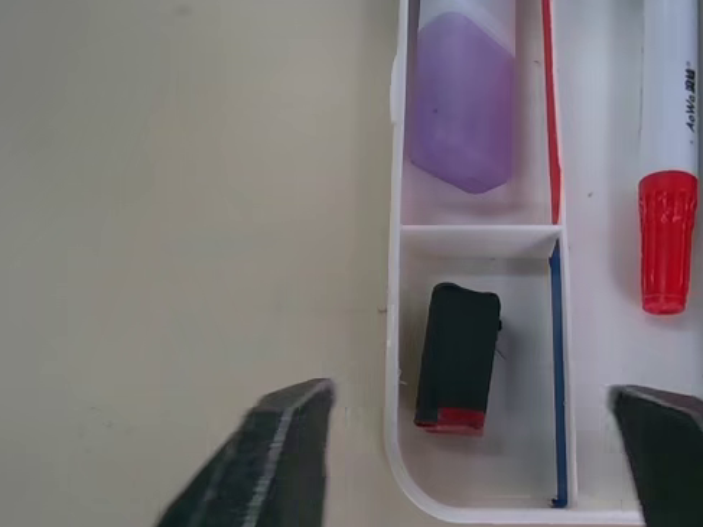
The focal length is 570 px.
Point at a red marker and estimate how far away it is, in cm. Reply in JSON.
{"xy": [670, 16], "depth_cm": 14.4}
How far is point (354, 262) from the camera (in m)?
0.142
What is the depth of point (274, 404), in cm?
8.5
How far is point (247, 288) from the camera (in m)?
0.141
